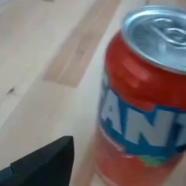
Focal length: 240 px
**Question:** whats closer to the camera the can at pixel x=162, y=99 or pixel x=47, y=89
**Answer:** Closer: the can at pixel x=162, y=99

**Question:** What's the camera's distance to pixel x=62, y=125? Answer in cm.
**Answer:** Somewhere near 22.1 cm.

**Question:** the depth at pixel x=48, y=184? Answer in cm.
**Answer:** 8.0 cm or so.

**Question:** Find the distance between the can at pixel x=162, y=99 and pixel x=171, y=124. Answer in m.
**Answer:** I get 0.015 m.

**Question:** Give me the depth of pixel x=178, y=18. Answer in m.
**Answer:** I'd estimate 0.121 m.

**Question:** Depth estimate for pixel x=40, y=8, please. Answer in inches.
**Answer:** Close to 13.9 in.

